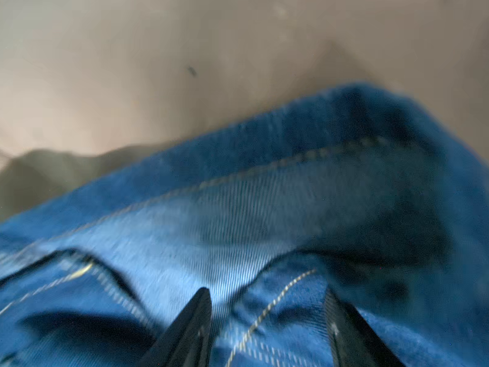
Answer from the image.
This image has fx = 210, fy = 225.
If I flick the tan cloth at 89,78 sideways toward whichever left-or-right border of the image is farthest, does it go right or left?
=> Right
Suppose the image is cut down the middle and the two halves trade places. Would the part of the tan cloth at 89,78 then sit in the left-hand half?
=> No
